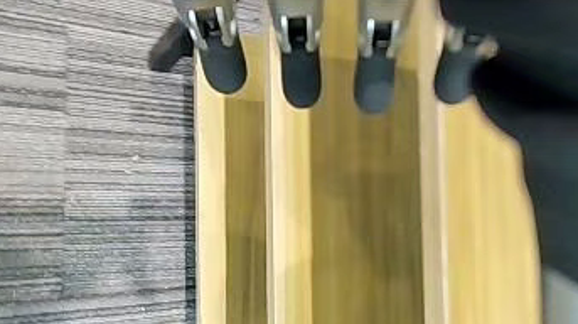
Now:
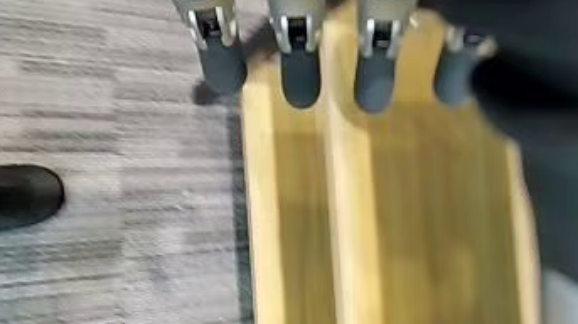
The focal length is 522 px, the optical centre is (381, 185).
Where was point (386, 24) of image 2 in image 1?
on the gripper
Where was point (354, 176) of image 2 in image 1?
[286, 120]
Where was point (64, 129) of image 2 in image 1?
[4, 79]
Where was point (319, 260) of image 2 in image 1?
[263, 224]
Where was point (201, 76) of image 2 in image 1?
[152, 36]
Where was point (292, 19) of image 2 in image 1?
on the gripper
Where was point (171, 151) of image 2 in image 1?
[117, 109]
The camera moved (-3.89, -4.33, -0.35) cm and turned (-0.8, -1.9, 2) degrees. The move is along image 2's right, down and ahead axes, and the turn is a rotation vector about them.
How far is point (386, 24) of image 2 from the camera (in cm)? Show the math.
Match in image 1: it moves with the camera, so can't triangulate
Depth ~ 13.6 cm
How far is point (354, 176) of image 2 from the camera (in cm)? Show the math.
Match in image 1: (286, 120)
Lens distortion: small
Without the rotation = (286, 120) rotated by (0.8, 1.9, -2) degrees = (301, 116)
Parallax in y = 116 - 176 = -60 px
Pixels from centre = 116 - 185 = -69 px
Depth = (focal length * move down - pixels from centre * move ahead) / parallax = (522 * (-4.33) - (-69) * (-0.35)) / (-60) = (-2260.26 - 24.15) / (-60) = -2284.41 / (-60) = 38.1 cm
